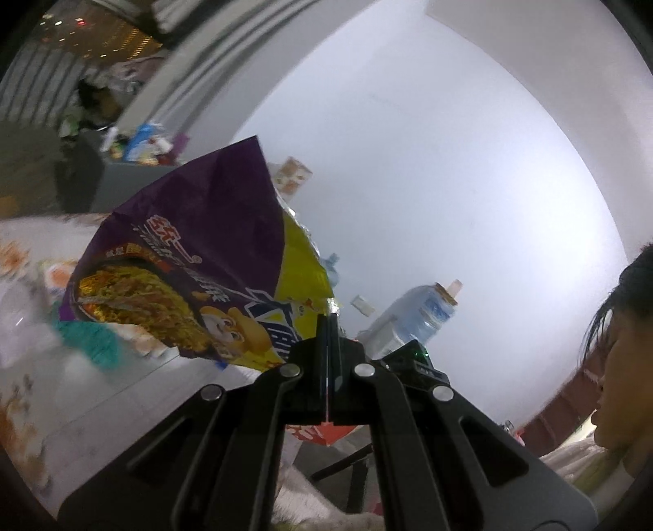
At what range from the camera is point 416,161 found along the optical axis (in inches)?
60.20

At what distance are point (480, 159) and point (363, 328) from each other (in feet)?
4.967

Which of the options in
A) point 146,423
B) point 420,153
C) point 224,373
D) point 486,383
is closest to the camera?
point 146,423

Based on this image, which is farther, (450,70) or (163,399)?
(450,70)

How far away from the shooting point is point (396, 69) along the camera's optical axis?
1.394m

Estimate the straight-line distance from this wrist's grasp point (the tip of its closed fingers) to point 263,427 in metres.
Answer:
0.079

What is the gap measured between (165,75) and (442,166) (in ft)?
5.725

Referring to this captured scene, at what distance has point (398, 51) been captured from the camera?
4.421 ft

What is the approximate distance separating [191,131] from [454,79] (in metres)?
1.853

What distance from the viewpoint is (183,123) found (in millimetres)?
1156

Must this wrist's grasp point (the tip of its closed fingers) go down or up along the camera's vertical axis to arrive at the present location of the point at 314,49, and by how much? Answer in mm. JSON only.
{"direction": "up", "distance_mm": 1183}

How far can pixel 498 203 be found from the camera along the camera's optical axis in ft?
4.780

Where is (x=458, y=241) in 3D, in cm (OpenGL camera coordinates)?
(90.4, 13.6, -156.2)

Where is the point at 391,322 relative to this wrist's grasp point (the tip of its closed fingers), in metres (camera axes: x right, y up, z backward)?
(0.457, -0.407, -1.596)

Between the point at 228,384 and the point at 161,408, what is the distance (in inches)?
4.97

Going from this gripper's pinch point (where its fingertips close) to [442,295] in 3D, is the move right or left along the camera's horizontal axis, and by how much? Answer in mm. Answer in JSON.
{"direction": "right", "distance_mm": 750}

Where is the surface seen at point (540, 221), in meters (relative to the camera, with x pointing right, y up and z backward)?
(1.648, 0.301, -1.404)

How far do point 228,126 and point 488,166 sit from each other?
1.706 meters

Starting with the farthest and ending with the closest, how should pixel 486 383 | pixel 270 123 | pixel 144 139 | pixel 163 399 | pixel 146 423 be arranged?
pixel 486 383, pixel 270 123, pixel 144 139, pixel 163 399, pixel 146 423

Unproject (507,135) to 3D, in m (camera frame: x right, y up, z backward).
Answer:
(1.346, 0.939, -1.349)

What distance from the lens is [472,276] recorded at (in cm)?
157.6

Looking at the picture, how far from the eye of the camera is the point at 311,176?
1.648m

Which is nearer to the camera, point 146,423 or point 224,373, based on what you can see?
point 146,423

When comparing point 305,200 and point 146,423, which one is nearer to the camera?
point 146,423

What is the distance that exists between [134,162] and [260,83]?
2.553 feet

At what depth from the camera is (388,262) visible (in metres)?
1.690

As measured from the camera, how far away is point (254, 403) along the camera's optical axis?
63 mm
